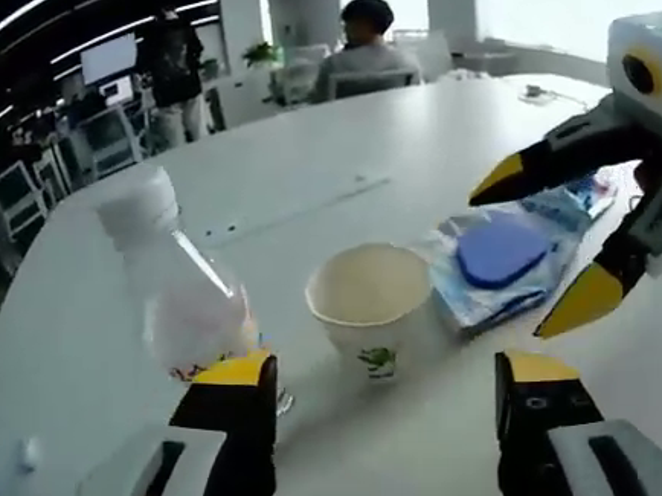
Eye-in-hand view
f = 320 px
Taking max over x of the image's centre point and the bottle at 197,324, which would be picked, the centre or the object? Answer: the centre
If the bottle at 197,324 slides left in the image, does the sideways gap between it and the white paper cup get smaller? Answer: no
